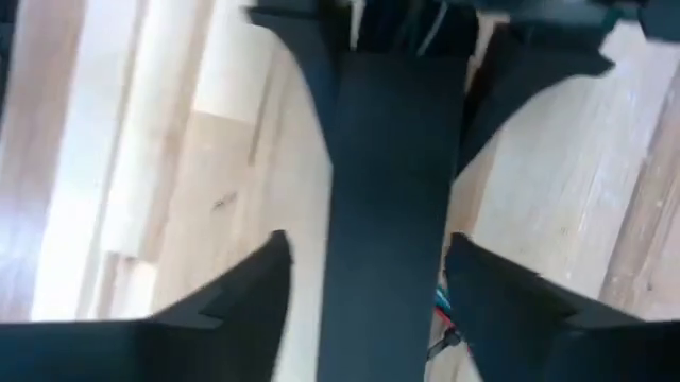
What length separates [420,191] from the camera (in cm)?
14.0

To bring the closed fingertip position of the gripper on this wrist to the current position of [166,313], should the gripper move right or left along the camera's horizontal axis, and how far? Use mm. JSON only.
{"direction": "left", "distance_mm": 41}

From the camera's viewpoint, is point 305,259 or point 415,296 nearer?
point 415,296

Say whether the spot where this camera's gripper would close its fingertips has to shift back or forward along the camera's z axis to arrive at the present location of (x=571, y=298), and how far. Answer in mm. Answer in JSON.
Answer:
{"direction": "back", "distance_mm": 43}

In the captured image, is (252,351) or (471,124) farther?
(471,124)

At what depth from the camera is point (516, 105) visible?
128mm

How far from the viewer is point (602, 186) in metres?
0.169

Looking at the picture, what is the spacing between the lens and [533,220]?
0.175 metres

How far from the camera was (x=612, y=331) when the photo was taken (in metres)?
0.050

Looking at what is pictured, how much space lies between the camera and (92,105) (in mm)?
221

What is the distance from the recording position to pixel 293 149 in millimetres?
196

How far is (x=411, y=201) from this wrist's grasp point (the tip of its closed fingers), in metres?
0.040

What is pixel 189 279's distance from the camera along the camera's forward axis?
21.0 centimetres

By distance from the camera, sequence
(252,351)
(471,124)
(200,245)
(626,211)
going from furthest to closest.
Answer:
(200,245) > (626,211) > (471,124) > (252,351)

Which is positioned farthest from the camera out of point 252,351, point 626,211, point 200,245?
point 200,245

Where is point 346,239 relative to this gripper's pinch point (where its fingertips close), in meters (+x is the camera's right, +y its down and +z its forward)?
(-0.007, 0.001, 0.038)

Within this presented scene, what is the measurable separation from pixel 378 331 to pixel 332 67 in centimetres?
11.1

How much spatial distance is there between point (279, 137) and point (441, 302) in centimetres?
12.7

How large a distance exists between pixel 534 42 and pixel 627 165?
10.4 cm

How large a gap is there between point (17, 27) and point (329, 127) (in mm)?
241

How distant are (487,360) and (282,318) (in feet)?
0.168

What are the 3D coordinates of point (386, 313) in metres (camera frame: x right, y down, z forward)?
(0.021, 0.051, 0.146)

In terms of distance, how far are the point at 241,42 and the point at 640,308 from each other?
0.827ft

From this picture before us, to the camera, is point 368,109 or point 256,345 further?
point 368,109

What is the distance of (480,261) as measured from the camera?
0.083 metres

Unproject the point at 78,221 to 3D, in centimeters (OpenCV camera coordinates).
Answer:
(-17.1, 1.9, 22.5)

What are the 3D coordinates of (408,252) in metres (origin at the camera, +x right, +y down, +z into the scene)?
(0.029, 0.024, 0.142)
